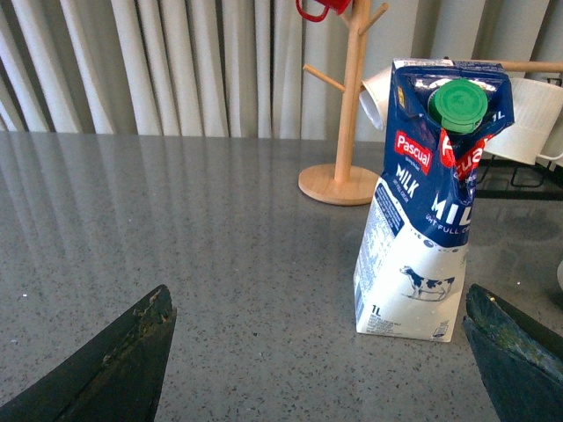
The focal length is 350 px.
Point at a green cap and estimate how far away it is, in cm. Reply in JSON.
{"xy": [458, 103], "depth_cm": 19.9}
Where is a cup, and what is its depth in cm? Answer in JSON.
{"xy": [538, 100], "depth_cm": 42.7}
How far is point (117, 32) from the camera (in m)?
0.648
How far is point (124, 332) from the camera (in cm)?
7.6
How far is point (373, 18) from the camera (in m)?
0.374
